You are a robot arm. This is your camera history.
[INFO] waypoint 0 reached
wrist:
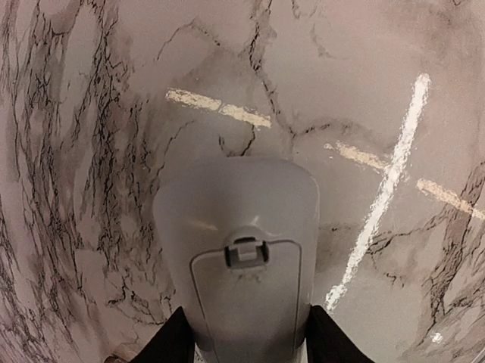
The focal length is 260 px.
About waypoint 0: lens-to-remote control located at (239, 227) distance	0.070 m
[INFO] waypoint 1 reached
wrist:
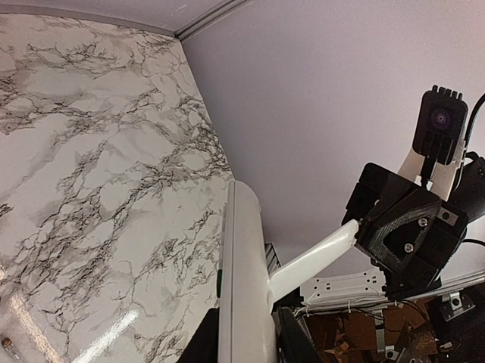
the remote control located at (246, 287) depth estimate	0.081 m
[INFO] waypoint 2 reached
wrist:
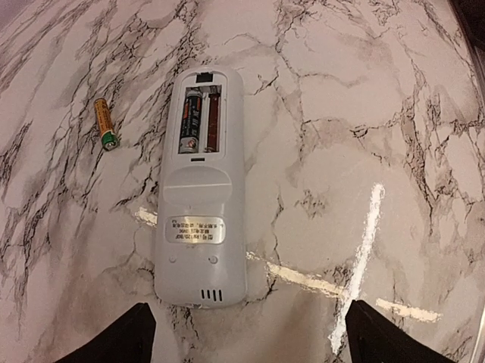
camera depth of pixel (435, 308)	0.113 m
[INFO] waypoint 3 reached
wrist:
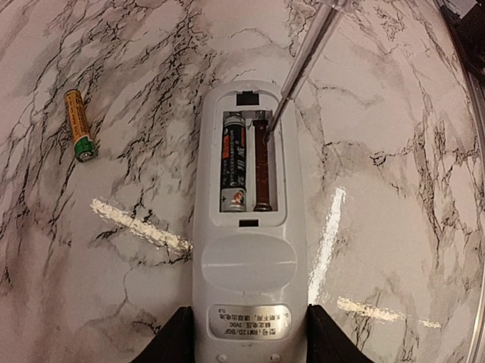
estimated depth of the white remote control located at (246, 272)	0.083 m
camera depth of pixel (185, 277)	0.103 m
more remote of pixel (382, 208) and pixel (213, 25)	Pixel (213, 25)
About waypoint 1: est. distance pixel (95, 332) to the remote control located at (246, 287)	0.335 m
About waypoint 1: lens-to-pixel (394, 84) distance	0.535 m
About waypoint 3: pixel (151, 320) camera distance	0.094 m
